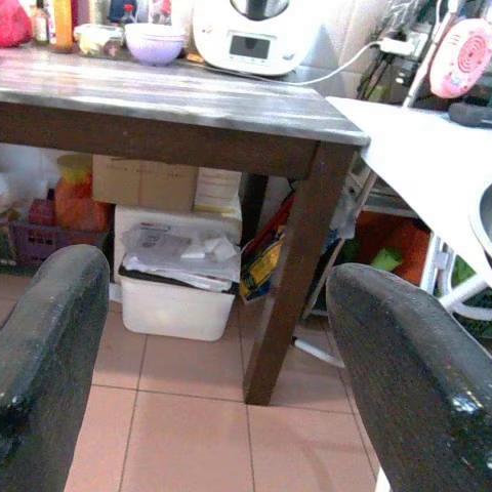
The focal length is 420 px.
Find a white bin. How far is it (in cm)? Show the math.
Position in the image: (175, 291)
Edges: (121, 302), (226, 320)
Size in the image = √((226 − 121)² + (320 − 302)²) = 107 px
Physical size ≈ 29.0 cm
Depth = focal length × physical size / size in the image = 420 × 29.0 / 107 = 113.8 cm
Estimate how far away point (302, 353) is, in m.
1.194
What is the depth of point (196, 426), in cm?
96.3
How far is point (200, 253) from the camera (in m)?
1.103
